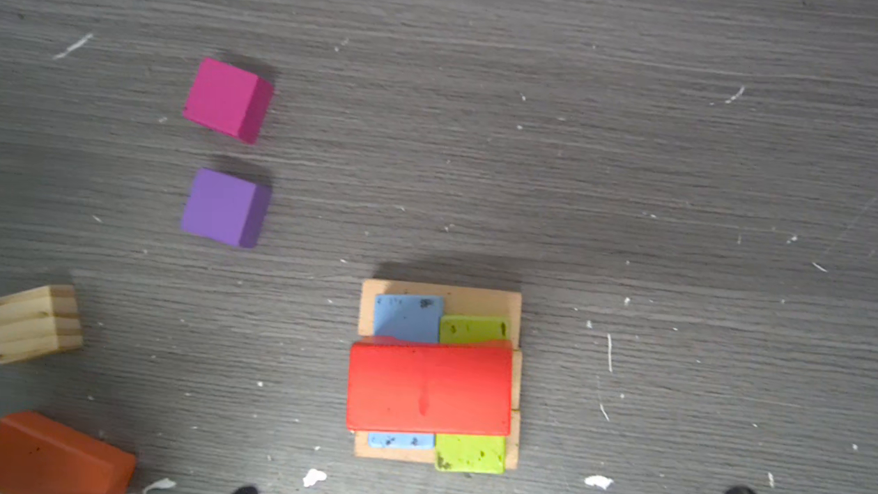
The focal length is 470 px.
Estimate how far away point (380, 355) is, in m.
0.170
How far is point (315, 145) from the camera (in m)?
0.238
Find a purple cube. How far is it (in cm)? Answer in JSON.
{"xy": [225, 207], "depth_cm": 22.1}
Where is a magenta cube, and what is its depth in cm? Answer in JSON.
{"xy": [226, 100], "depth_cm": 22.5}
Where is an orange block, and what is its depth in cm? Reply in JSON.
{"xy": [54, 468], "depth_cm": 21.3}
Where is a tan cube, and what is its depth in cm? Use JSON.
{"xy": [35, 323], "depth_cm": 22.0}
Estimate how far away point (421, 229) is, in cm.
23.4
